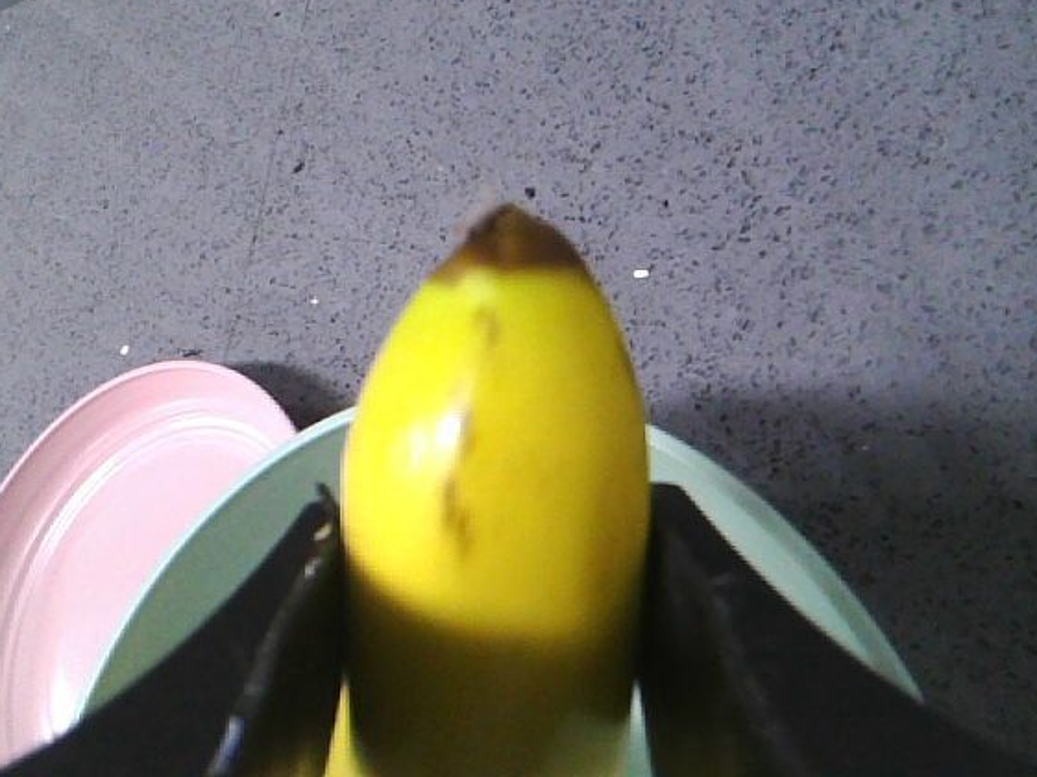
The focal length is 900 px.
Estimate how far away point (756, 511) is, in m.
0.158
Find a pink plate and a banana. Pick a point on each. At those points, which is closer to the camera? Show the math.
Pink plate: at (89, 513), depth ≈ 39.0 cm
Banana: at (496, 489), depth ≈ 8.8 cm
Comparison: 8.8 < 39.0
Closer to the camera: banana
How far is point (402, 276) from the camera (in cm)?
35.8
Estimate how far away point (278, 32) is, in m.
0.479
